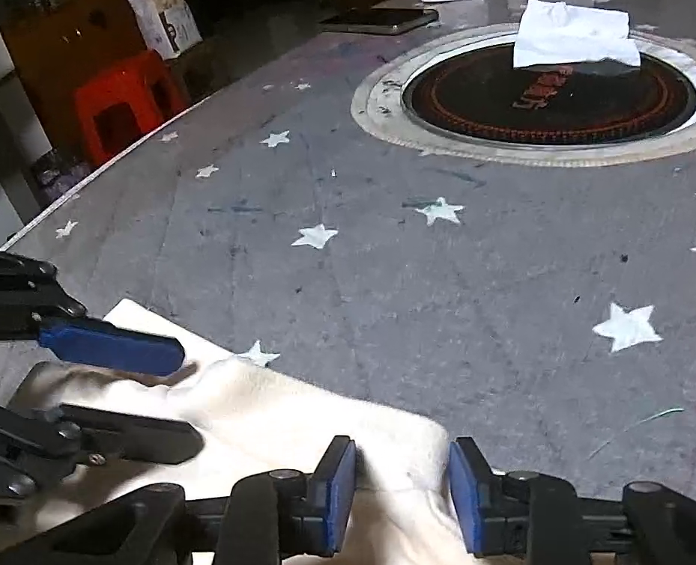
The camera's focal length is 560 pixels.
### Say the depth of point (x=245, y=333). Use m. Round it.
Looking through the camera, point (x=245, y=333) is about 0.25m away.

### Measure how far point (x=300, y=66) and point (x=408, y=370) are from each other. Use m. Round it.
The vector from point (x=300, y=66) to point (x=408, y=370) has a length of 0.44m.

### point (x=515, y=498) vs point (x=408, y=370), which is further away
Comparing how far point (x=515, y=498) and point (x=408, y=370) are from the camera, the farther is point (x=408, y=370).

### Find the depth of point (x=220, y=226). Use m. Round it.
The z-distance from the camera to point (x=220, y=226) is 0.33m.

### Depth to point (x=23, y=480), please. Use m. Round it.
The scene depth at point (x=23, y=480) is 0.13m.

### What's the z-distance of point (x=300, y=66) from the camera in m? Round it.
Seen from the camera, point (x=300, y=66) lies at a depth of 0.56m.

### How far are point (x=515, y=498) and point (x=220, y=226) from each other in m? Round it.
Point (x=515, y=498) and point (x=220, y=226) are 0.27m apart.

